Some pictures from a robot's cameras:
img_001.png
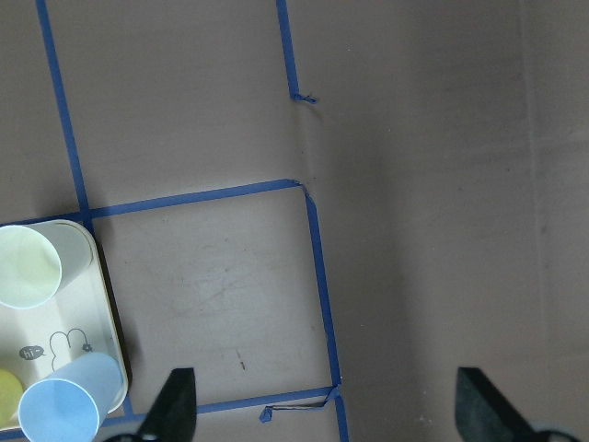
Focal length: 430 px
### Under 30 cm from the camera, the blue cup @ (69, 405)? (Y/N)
N

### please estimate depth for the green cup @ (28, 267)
approximately 45.2 cm

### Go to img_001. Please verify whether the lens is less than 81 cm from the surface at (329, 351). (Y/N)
Y

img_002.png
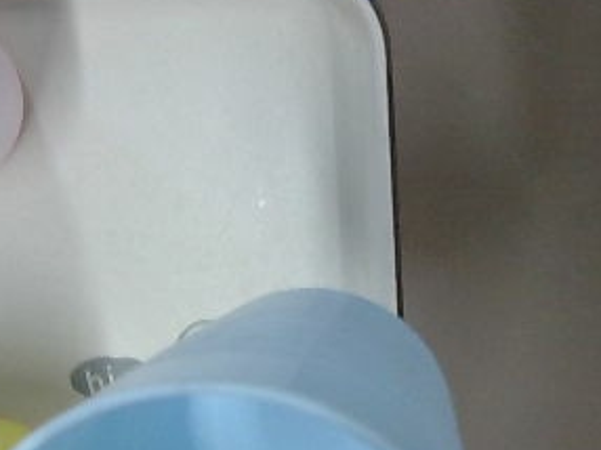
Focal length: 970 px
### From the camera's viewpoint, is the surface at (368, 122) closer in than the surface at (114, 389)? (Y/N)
N

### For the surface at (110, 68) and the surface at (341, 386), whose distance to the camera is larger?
the surface at (110, 68)

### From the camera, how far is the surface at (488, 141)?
approximately 33.4 cm

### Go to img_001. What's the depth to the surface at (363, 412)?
approximately 48.7 cm

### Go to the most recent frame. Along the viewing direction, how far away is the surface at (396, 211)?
approximately 33.9 cm

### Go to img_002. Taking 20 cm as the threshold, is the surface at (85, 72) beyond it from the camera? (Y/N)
Y

